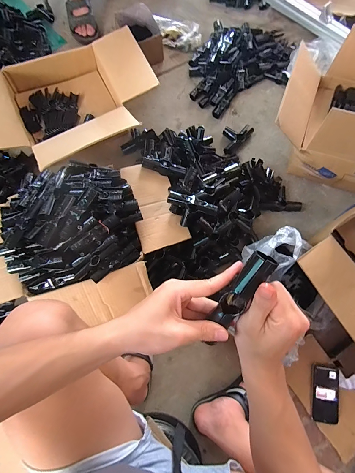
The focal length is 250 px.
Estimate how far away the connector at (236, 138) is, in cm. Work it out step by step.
Opposite edges: (222, 132), (253, 132)
Real size parallel to the image plane ≈ 11.1 cm
Apparent size = 253 - 222 = 31 px
Depth = focal length * real size / apparent size = 250 * 11.1 / 31 = 89.5 cm
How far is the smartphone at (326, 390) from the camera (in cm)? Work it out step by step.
Opposite edges: (325, 365), (325, 423)
Real size parallel to the image plane ≈ 15.7 cm
Apparent size = 423 - 365 = 58 px
Depth = focal length * real size / apparent size = 250 * 15.7 / 58 = 67.7 cm
